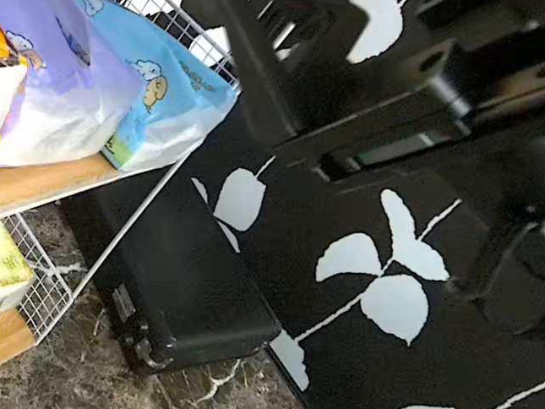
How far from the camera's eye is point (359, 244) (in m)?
0.867

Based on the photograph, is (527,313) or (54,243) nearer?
(527,313)

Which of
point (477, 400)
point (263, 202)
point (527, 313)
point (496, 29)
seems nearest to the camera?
point (496, 29)

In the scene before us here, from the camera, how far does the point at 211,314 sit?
66.9cm

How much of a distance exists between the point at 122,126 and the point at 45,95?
7.7cm

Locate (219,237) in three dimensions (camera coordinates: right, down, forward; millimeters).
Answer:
(-74, 40, 788)

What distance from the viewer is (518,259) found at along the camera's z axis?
225 millimetres

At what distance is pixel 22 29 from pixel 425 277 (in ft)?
2.178

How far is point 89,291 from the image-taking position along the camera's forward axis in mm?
641

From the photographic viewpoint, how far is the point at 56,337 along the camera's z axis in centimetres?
56.1

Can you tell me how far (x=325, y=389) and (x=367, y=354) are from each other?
0.079 metres

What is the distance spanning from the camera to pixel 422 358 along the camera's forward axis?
844 mm

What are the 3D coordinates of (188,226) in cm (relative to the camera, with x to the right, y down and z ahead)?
(-10.9, 2.7, 75.0)

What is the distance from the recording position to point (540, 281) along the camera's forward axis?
229 millimetres

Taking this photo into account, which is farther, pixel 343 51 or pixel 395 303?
pixel 395 303

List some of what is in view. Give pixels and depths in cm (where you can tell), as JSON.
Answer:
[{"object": "blue pack", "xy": [153, 71]}, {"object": "flat black ribbed case", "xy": [179, 289], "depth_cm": 65.6}, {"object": "lilac pack", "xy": [21, 35]}]

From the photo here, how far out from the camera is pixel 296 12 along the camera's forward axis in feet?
0.795

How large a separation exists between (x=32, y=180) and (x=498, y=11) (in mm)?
210
